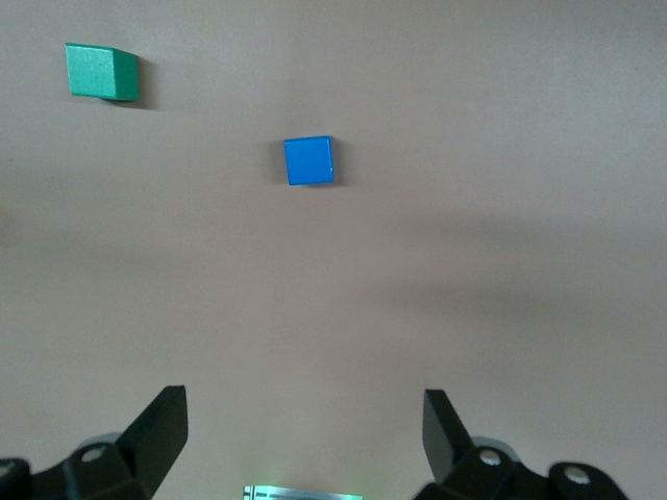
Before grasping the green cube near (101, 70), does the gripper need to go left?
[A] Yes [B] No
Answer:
[A] Yes
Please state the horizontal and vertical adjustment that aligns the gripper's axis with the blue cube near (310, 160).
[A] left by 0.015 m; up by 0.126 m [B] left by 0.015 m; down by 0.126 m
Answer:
[A] left by 0.015 m; up by 0.126 m
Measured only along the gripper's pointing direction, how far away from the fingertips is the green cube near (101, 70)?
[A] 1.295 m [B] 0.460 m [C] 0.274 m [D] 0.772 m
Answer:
[C] 0.274 m
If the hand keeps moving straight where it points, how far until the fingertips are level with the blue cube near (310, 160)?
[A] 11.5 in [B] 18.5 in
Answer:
[A] 11.5 in
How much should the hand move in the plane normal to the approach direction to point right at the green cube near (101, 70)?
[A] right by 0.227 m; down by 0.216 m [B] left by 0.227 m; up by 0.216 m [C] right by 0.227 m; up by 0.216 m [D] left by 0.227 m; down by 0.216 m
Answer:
[B] left by 0.227 m; up by 0.216 m
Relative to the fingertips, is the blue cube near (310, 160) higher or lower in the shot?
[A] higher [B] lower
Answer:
[A] higher
